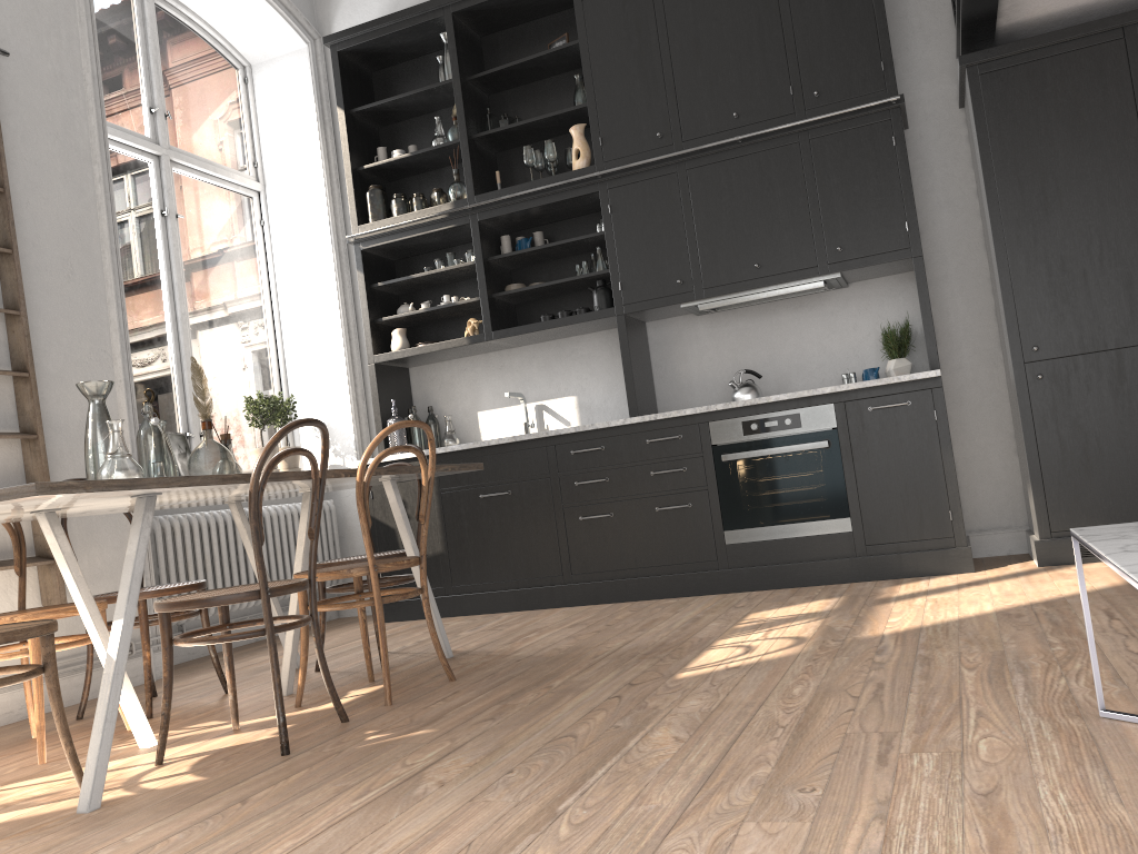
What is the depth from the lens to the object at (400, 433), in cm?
593.2
